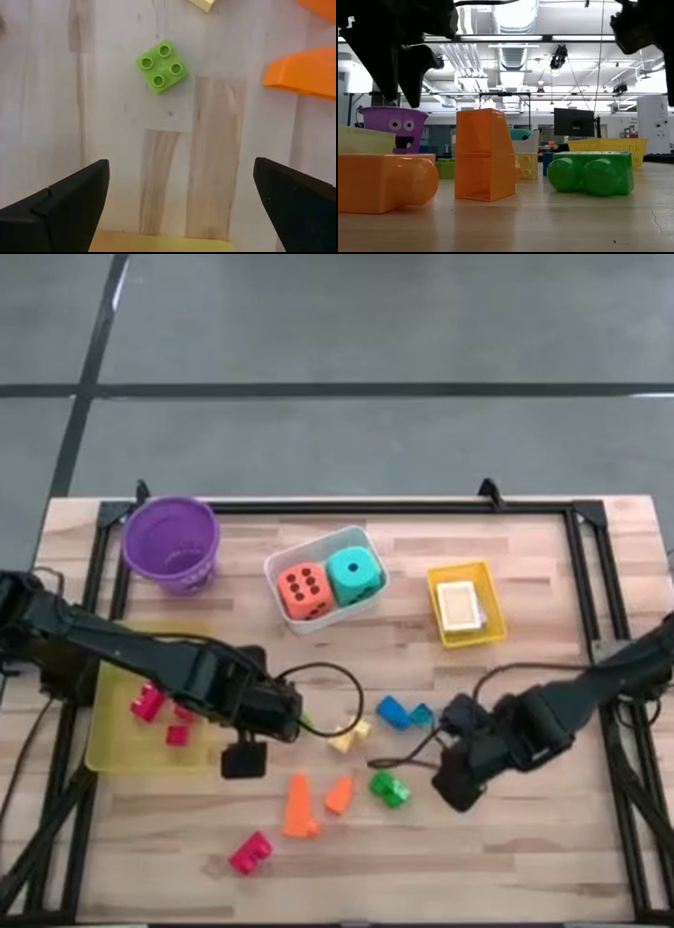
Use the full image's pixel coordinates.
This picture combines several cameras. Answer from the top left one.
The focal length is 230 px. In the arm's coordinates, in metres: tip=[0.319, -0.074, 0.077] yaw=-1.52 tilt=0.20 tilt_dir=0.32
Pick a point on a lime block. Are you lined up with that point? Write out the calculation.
Lime block: pixel (162, 66)
Where the gripper would land: (179, 133)
Error right in the image ~ -0.014 m
Error up in the image ~ 0.056 m
Image right, in the arm's axes = (cos(yaw), sin(yaw)) = (cos(-1.52), sin(-1.52)) = (0.051, -0.999)
Image up, in the arm's axes = (-sin(yaw), cos(yaw)) = (0.999, 0.051)
Move = error right * image right + error up * image up = -0.014 * (0.051, -0.999) + 0.056 * (0.999, 0.051) = (0.055, 0.017) m
Goal = tip + move = (0.319, -0.074) + (0.055, 0.017) = (0.374, -0.057) m
Distance to move = sqrt(0.055**2 + 0.017**2) = 0.058 m
Lined up (within 0.02 m)? 0.058 >= 0.02, so no
